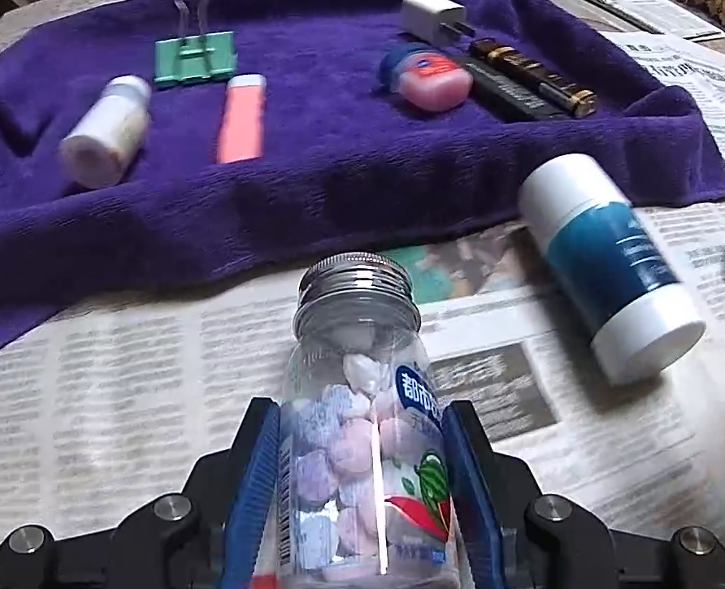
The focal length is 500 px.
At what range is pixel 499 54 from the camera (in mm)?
251

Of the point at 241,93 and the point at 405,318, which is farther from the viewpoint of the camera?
the point at 241,93

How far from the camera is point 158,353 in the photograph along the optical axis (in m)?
0.14

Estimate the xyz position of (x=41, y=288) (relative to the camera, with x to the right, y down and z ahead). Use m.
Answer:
(-0.108, -0.002, 0.144)

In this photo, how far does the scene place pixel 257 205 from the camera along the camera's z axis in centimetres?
14.7

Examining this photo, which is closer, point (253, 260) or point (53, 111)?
point (253, 260)

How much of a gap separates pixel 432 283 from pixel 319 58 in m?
0.16

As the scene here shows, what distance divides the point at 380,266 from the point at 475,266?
0.197 ft

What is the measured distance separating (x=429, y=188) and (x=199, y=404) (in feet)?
0.33

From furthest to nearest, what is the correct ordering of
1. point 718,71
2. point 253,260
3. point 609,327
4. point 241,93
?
point 718,71 > point 241,93 > point 253,260 > point 609,327

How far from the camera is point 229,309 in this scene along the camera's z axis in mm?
156

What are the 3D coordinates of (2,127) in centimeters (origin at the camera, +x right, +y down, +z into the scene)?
(-16.6, -7.6, 17.7)

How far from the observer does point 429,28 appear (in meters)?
0.26

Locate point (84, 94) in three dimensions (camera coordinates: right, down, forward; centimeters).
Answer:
(-15.5, -11.1, 23.1)

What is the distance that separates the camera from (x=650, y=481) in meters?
0.12

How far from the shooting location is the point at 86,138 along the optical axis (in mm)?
164

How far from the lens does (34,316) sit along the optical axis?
0.15 metres

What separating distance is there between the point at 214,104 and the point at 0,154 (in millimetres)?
107

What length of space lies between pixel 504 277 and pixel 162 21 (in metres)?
0.26

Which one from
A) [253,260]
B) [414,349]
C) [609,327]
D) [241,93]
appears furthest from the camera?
[241,93]

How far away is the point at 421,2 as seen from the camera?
0.26 metres

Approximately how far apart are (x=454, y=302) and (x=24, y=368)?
0.15 m

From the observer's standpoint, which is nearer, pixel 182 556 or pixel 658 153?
pixel 182 556
